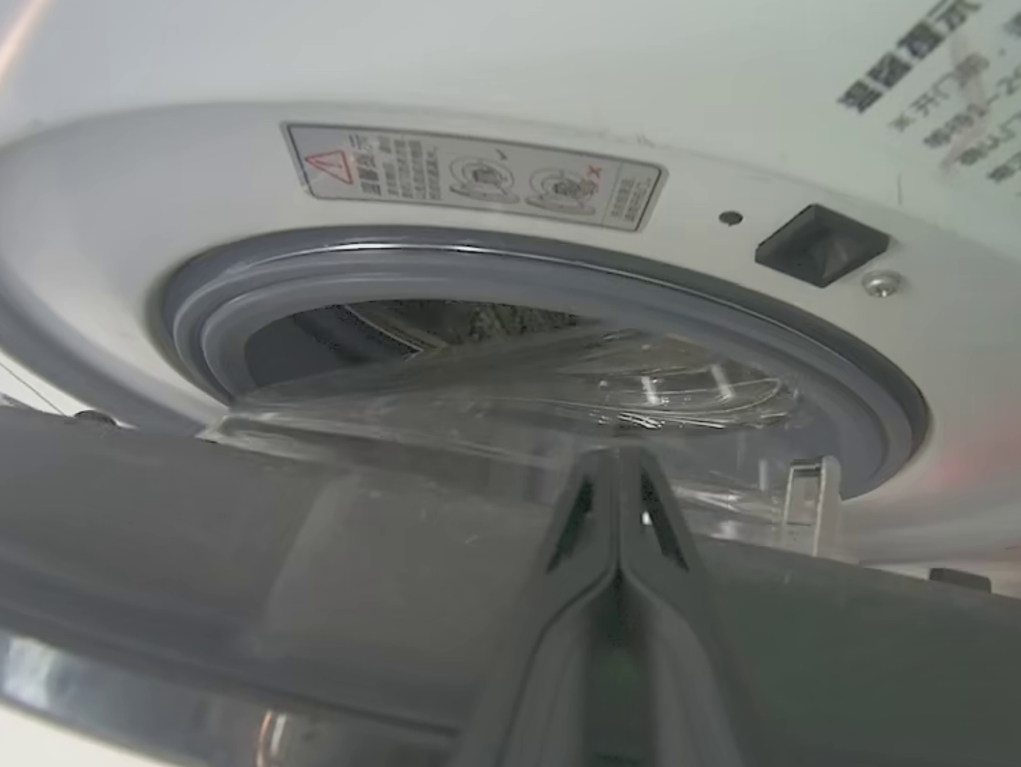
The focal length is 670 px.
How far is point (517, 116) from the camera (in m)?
0.102
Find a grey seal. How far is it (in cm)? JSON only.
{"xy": [490, 271], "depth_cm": 17.8}
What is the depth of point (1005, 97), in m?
0.084
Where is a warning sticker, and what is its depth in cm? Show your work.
Position in the image: (473, 176)
Edge pixels: (294, 157), (654, 195)
Size in the image = √((654 − 294)² + (195 − 157)²) = 362 px
Actual size ≈ 7.9 cm
Depth = focal length × actual size / size in the image = 670 × 7.9 / 362 = 14.6 cm
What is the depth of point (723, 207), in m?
0.145
